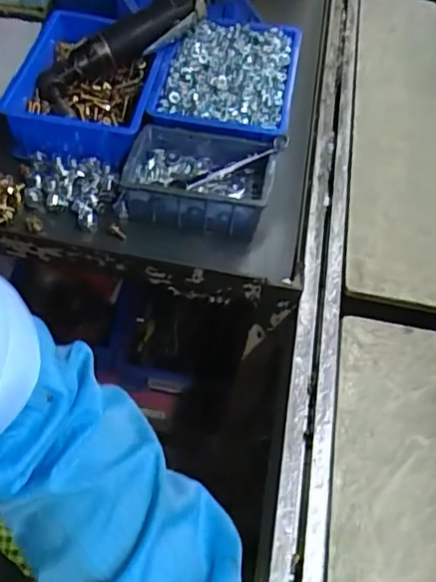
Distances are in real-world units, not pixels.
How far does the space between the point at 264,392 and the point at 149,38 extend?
1.394 feet

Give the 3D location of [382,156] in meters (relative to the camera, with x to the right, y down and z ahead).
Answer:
(0.193, -0.158, 0.702)

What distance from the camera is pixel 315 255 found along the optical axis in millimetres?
604

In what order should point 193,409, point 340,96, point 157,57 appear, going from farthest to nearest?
1. point 193,409
2. point 340,96
3. point 157,57

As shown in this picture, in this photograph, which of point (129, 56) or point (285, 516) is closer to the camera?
point (285, 516)

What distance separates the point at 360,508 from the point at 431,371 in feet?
0.49

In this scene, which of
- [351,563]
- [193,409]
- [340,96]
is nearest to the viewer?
[351,563]

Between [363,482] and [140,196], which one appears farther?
[140,196]

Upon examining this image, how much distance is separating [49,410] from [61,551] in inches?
3.16

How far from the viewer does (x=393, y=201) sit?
0.65 meters

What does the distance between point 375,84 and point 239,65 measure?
0.781 ft

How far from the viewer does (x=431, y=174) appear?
2.266 feet

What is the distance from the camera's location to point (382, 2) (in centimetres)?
88.4

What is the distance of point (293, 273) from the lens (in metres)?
0.56

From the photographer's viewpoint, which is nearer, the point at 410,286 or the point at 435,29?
the point at 410,286

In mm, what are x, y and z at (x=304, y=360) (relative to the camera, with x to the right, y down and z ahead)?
(78, 64, 525)

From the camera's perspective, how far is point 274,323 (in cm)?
59.9

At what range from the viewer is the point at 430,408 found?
1.669 ft

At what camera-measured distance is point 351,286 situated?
0.58 m

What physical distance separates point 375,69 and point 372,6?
0.420 ft

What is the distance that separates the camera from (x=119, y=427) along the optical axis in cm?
33.2

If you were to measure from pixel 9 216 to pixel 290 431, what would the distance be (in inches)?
13.67

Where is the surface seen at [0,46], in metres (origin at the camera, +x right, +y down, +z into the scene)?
(-0.293, -0.327, 0.766)
